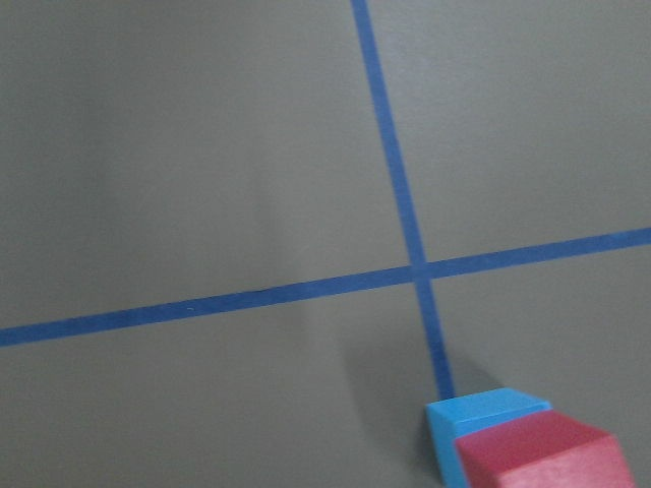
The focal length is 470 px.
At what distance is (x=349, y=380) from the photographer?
0.888 ft

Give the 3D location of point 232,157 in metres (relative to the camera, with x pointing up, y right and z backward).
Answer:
(0.054, -0.056, -0.285)

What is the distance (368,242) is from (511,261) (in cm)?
8.6

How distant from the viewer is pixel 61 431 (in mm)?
262

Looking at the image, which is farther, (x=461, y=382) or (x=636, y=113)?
(x=636, y=113)

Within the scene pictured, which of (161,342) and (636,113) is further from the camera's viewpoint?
(636,113)

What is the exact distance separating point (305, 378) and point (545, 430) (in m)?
0.126

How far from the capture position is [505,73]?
297mm

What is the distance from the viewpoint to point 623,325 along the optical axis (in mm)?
280

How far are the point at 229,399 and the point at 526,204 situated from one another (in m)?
0.210

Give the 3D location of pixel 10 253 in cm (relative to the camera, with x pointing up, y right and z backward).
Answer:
(-0.4, -18.2, -27.3)

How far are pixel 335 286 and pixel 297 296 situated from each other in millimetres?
23

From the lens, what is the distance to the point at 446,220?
0.284 meters

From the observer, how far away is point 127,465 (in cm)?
26.1

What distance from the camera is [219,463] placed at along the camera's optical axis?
0.263m

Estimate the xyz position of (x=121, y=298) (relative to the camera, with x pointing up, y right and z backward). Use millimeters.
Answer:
(-30, -117, -272)

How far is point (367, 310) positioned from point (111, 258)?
152mm

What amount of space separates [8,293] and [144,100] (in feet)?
0.452

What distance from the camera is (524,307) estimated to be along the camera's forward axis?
11.00 inches

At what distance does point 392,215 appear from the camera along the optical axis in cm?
28.4
